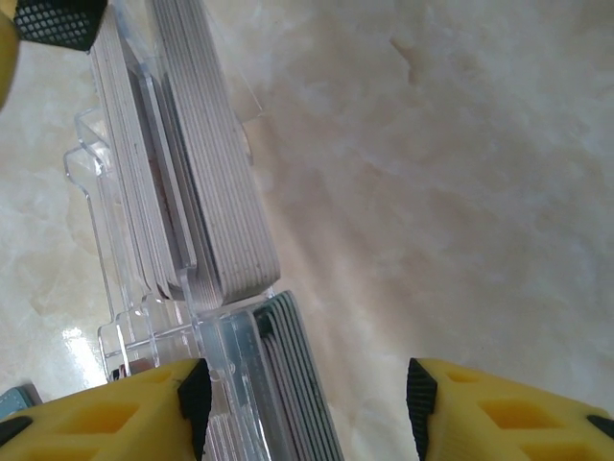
1. If I'm looking through this camera, how far away is the point at (146, 176) (cm)? Leave out the unit.
9.8
2. What is the depth value of the point at (390, 257) (cm)? Leave out the unit.
18.3
3. What's the z-distance of the point at (348, 129) from the camera (cm)? Leave out the unit.
19.6
4. Is the point at (72, 433) in front of the point at (415, 311), as seen from the camera?
yes
5. please estimate depth for the point at (302, 295)
Give it in cm. Leave out the unit.
18.7
6. Tell me the distance from the viewpoint to the point at (59, 393). Give it in cm. Leave out the unit.
19.6
